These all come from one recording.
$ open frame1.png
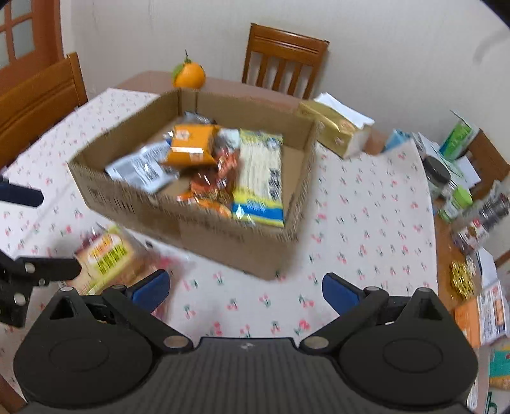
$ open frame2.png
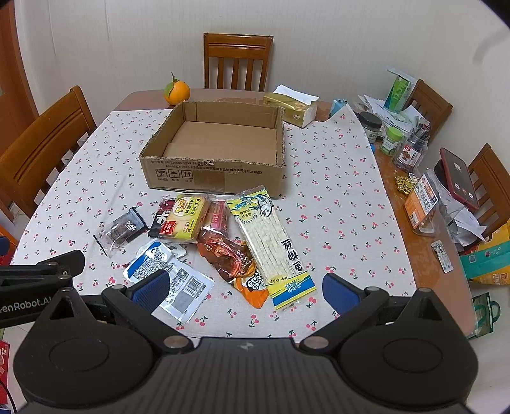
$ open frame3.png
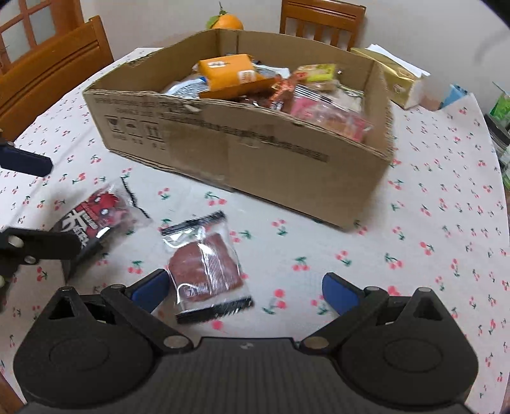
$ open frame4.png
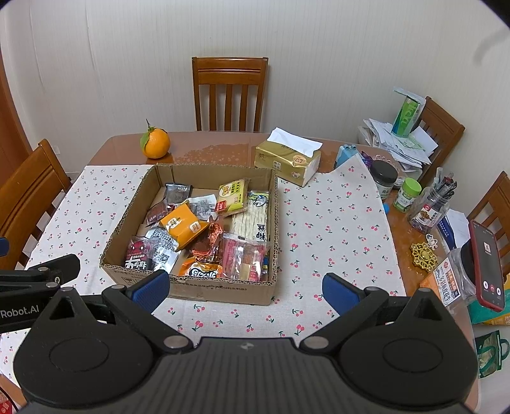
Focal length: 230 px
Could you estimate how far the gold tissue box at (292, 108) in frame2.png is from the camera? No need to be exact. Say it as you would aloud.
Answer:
fifty-eight centimetres
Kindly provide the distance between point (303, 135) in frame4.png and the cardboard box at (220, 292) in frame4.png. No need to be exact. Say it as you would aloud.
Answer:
one hundred twenty-six centimetres
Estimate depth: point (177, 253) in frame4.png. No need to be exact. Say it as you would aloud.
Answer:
thirty-eight centimetres
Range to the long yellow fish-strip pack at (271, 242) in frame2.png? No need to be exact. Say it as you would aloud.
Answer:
thirty-four centimetres
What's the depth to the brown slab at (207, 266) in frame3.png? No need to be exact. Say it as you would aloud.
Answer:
sixteen centimetres
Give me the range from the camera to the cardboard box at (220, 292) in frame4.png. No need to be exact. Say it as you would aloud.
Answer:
thirty-one centimetres
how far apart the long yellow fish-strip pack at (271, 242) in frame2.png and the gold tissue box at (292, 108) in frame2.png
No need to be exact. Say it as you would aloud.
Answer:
forty-one centimetres
